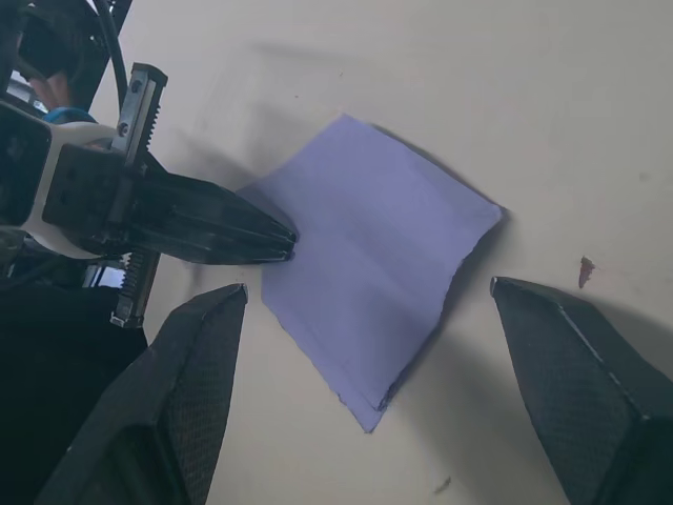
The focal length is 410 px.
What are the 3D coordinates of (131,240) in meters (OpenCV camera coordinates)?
(-0.090, -0.004, 0.180)

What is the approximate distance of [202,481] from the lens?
0.070 meters

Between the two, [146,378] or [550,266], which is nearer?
[146,378]

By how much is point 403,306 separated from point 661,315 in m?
0.064

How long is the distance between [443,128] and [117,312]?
7.16 inches

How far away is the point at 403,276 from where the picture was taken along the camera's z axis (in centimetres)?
13.0

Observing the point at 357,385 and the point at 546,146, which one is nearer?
the point at 546,146

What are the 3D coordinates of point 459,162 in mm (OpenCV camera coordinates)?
(38, -27, 127)

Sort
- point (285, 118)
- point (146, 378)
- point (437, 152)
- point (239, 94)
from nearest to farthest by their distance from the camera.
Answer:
1. point (146, 378)
2. point (437, 152)
3. point (285, 118)
4. point (239, 94)

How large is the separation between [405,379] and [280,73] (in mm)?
173

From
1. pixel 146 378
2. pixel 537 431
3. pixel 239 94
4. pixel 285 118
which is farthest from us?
pixel 239 94

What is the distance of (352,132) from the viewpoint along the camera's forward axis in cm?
16.4

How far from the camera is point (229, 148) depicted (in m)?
0.243

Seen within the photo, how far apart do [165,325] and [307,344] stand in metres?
0.086

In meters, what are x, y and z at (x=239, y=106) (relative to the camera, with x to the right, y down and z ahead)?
(-0.058, -0.086, 0.245)

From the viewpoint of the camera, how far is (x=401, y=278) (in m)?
0.130

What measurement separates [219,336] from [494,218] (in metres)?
0.080

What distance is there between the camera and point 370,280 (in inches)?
5.46

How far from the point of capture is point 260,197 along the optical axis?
0.669ft

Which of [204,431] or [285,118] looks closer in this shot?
[204,431]

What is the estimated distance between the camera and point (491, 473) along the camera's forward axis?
0.100m

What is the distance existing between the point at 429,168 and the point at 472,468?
0.285ft

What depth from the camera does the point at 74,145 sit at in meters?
0.172
